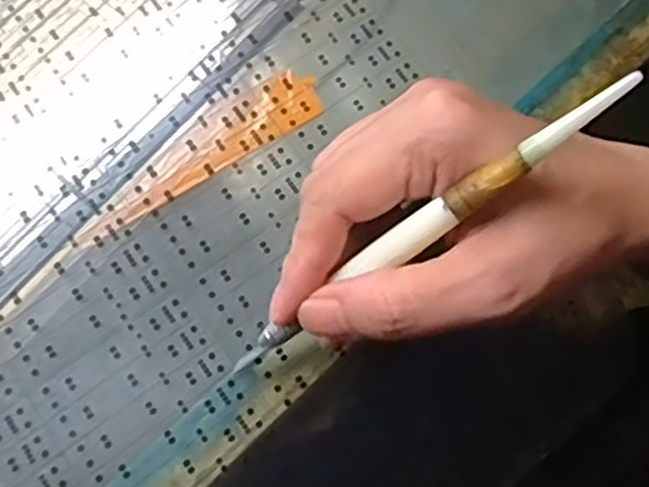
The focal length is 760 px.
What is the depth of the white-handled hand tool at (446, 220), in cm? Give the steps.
Opposite edges: (237, 364), (639, 70)
True size across the view ≈ 14.8 cm
Size in pixels = √((639 − 237)² + (364 − 70)²) = 498 px
Depth = focal length × true size / size in pixels = 760 × 14.8 / 498 = 22.6 cm
